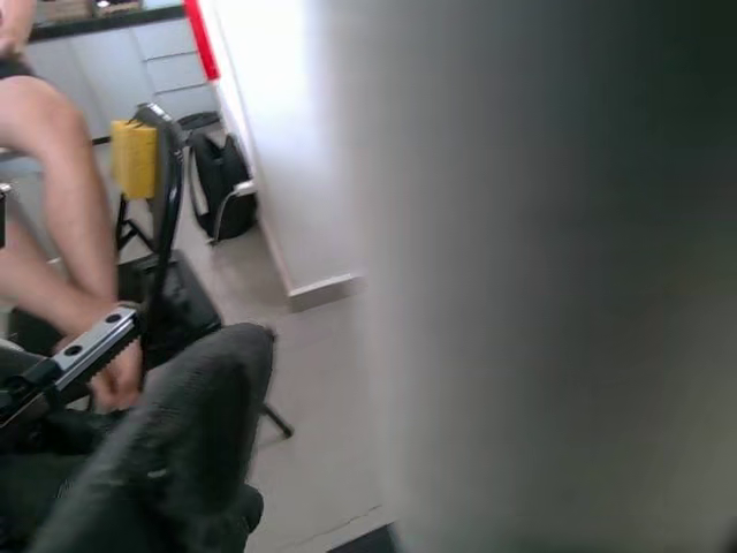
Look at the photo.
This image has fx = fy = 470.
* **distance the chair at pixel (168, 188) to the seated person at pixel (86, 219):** 18.9cm
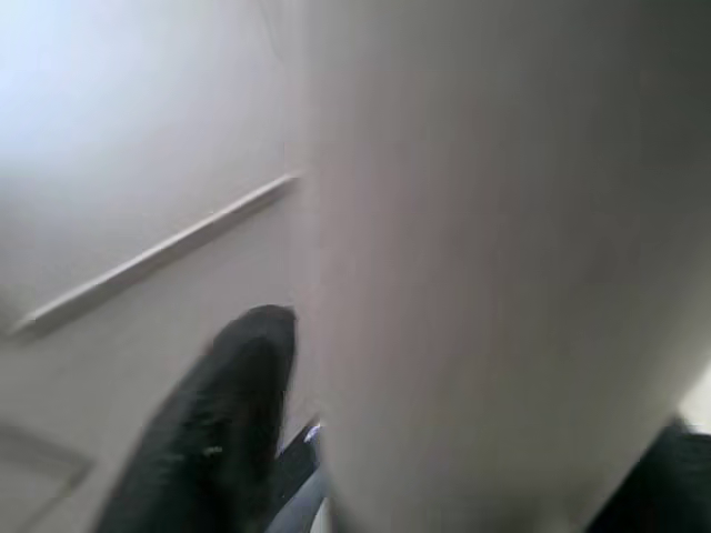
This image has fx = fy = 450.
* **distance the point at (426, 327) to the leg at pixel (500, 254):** 1.5cm
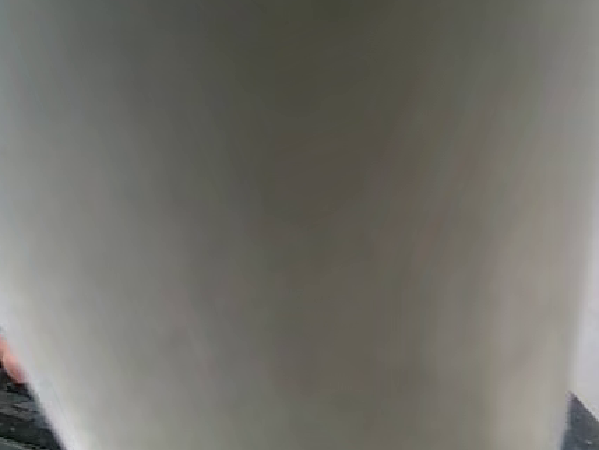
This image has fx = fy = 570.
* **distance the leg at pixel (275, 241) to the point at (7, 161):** 2.3cm
